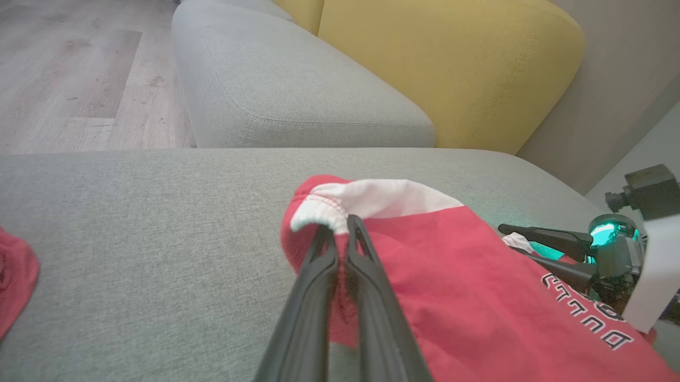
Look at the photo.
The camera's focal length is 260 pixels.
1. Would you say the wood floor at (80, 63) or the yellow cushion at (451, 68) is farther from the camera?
the wood floor
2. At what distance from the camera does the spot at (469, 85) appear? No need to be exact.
68 cm
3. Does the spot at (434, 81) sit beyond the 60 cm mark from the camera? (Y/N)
Y
